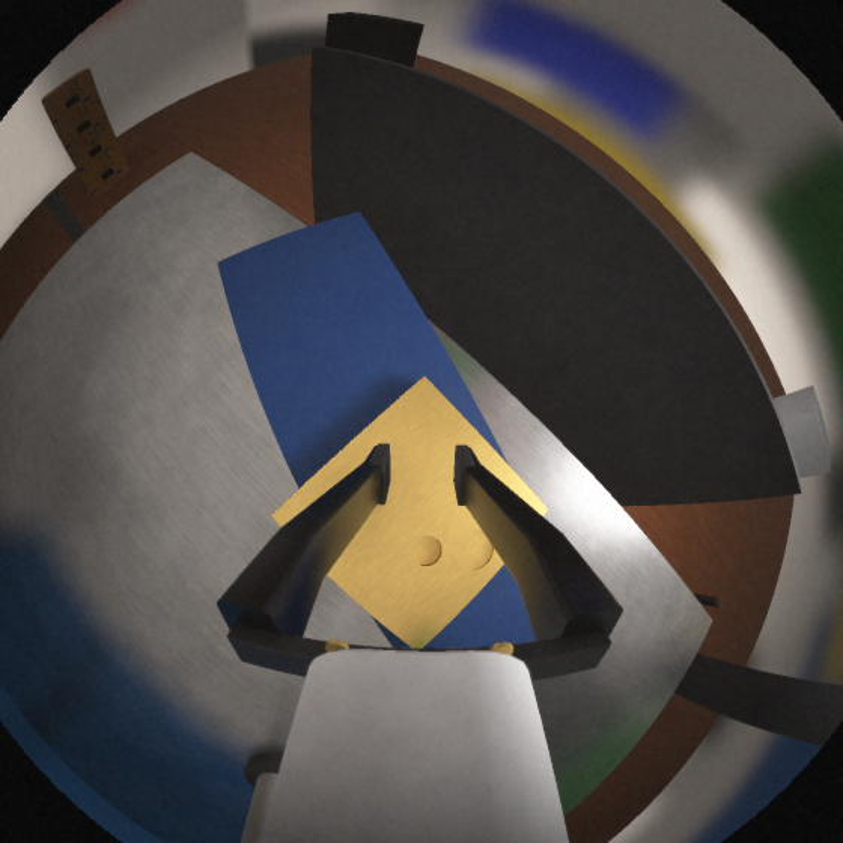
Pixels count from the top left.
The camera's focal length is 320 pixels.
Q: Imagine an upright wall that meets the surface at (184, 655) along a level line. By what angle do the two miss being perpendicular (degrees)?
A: 0
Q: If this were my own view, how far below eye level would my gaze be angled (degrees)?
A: 73
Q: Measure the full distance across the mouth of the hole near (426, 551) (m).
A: 0.031
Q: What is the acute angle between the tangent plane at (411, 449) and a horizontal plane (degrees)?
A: 0
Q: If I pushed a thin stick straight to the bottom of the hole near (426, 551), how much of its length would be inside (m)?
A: 0.007
